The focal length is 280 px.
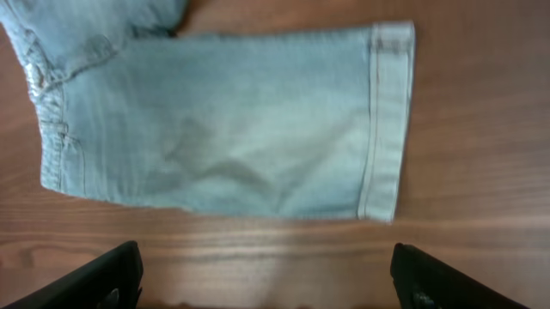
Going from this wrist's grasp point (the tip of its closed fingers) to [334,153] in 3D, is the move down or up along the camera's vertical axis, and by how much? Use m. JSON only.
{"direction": "up", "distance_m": 0.035}

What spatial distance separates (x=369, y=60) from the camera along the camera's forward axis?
0.272 m

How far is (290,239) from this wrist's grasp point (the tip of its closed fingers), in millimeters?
262

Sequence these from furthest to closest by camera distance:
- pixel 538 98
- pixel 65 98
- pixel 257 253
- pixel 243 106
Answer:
pixel 65 98 > pixel 257 253 > pixel 243 106 > pixel 538 98

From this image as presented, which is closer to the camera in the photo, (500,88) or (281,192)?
(500,88)

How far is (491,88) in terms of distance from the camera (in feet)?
0.798

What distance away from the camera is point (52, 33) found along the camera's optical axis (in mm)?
400

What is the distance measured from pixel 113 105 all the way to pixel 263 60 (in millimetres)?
235

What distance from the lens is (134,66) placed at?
0.370 meters

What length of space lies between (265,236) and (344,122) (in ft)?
0.576

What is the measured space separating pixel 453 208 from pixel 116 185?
0.429 m

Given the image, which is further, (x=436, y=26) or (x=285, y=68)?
(x=285, y=68)

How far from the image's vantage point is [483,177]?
260 millimetres

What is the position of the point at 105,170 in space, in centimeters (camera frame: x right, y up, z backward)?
(-24.4, -2.4, -40.4)

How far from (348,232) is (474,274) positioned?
129mm

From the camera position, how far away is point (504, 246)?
266mm

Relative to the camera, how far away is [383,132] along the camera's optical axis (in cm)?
28.2

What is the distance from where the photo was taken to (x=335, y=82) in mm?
287

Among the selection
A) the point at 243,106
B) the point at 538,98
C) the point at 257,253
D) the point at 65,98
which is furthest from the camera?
the point at 65,98

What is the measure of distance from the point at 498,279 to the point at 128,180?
458mm

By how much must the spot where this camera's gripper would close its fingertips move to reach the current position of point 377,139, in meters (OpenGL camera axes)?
(0.108, 0.049, -0.190)

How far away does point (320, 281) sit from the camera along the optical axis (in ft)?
1.128

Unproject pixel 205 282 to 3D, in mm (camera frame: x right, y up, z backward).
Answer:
(-99, -192, -411)

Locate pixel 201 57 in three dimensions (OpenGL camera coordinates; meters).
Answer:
(-0.085, 0.115, -0.333)

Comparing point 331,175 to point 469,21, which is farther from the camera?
point 331,175

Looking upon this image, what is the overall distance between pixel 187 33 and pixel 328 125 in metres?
0.201

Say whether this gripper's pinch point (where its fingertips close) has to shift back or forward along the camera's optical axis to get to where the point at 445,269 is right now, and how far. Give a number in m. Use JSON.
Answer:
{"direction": "back", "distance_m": 0.023}
